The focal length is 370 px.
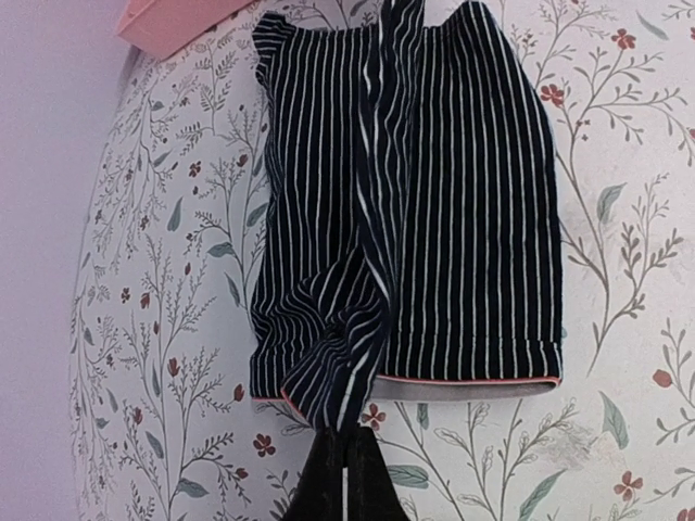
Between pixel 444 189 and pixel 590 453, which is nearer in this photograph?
pixel 590 453

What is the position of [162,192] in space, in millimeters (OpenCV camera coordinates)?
(-175, -60, 325)

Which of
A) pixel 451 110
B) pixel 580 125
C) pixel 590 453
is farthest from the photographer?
pixel 451 110

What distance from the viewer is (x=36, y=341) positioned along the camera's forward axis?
324 mm

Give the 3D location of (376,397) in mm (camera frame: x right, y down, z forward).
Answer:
(17, 76, 187)

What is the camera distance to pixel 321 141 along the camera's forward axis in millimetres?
230

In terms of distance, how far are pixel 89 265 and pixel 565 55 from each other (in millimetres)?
503

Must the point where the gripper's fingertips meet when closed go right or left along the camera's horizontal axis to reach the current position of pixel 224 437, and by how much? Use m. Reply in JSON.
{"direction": "left", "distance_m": 0.084}

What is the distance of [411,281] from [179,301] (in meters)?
0.19

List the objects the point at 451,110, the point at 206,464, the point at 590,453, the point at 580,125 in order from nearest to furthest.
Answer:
1. the point at 590,453
2. the point at 580,125
3. the point at 451,110
4. the point at 206,464

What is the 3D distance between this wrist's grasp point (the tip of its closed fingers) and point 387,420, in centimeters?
9.7

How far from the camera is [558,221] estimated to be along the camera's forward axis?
0.16m

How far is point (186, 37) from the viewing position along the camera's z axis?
379 millimetres

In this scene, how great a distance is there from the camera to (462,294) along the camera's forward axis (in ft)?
0.57

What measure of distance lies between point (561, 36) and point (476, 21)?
5.8cm

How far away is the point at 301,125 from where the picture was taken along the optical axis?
0.779 ft

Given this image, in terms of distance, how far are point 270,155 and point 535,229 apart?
0.585 feet

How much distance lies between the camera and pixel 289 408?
210 mm

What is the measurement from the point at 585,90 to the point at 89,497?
59.2cm

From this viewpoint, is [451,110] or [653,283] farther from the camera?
[451,110]

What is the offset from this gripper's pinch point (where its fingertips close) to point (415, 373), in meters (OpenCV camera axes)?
(0.034, 0.005, 0.076)

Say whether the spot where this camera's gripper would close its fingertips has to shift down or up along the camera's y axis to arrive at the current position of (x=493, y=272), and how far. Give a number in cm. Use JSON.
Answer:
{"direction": "up", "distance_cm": 4.3}

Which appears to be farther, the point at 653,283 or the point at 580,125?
the point at 580,125

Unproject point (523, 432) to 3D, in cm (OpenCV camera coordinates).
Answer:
(8.6, 8.5, 14.9)

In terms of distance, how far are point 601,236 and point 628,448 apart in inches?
4.14

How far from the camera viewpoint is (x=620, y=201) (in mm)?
150

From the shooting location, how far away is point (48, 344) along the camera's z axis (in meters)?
0.34
